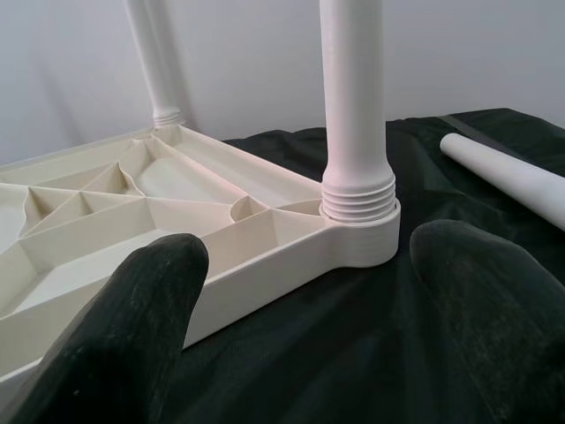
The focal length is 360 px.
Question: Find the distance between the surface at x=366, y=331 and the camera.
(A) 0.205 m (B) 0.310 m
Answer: A

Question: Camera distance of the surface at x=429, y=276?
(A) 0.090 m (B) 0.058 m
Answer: A

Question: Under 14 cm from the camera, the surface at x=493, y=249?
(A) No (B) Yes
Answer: B

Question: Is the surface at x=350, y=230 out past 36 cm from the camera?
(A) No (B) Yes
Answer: A

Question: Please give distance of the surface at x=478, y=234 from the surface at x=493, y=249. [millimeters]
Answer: 8 mm

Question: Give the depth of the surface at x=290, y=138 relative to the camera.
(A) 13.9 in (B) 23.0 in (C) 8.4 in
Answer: B

